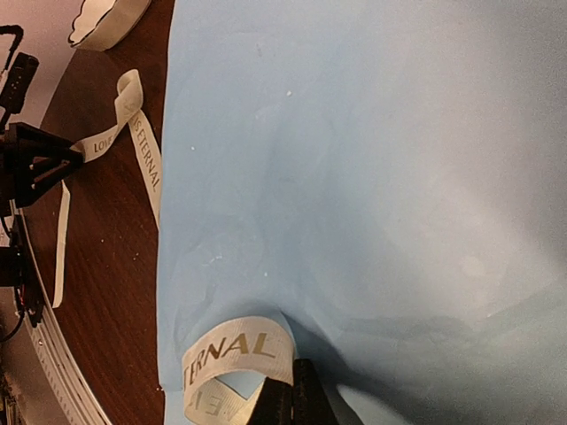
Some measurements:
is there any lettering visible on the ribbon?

Yes, there is.

Farther one, the ribbon near (235, 350) or the spot near (372, 177)?

The spot near (372, 177).

What's the camera depth reading for the white scalloped bowl near (111, 18)? (Unit: cm)

About 23.4cm.

Does point (121, 235) fall at a range of less than 10cm from the camera?

No.

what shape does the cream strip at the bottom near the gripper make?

It bends over in a curved arch.

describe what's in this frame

A light blue sheet covers most of a dark wooden surface, with printed cream ribbon on it and beside it, a pale bowl at the top left, a dark gripper at the bottom and another black gripper at the left.

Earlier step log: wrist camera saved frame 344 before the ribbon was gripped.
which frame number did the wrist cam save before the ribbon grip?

Frame 344

